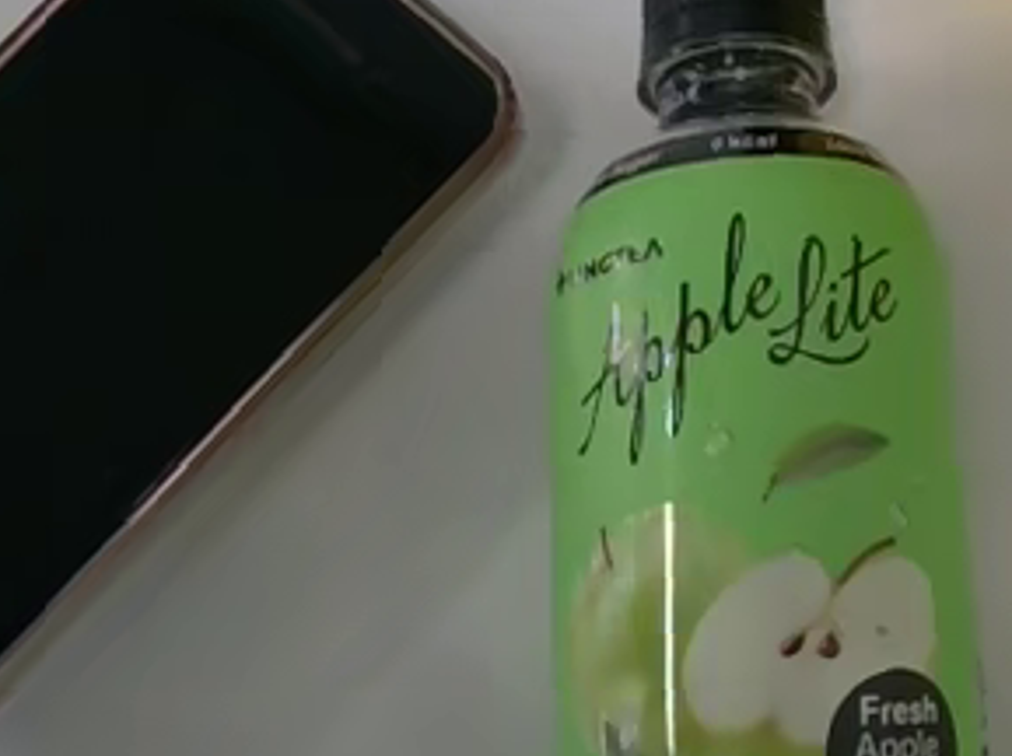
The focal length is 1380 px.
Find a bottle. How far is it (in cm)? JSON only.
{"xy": [768, 747], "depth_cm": 17.6}
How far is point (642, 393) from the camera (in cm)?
19.0
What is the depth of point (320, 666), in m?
0.251
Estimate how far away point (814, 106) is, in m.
0.217
